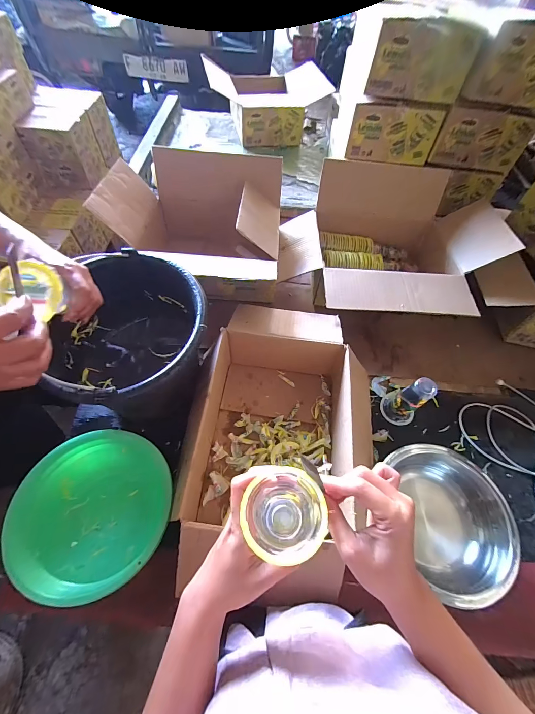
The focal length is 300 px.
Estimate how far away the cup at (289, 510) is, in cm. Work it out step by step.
Endpoints: (282, 465), (282, 566)
True span ≈ 10.3 cm
Span in pixels = 566 - 465 = 101 px
Depth = focal length · true span / span in pixels = 300 · 10.3 / 101 = 30.6 cm
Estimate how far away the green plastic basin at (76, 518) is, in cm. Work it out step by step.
Endpoints: (86, 433), (86, 605)
True span ≈ 27.5 cm
Span in pixels = 605 - 433 = 172 px
Depth = focal length · true span / span in pixels = 300 · 27.5 / 172 = 48.0 cm
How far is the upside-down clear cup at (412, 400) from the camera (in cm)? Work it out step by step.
Endpoints: (428, 377), (386, 420)
True span ≈ 12.0 cm
Span in pixels = √((428 - 386)² + (420 - 377)²) = 60 px
Depth = focal length · true span / span in pixels = 300 · 12.0 / 60 = 60.0 cm
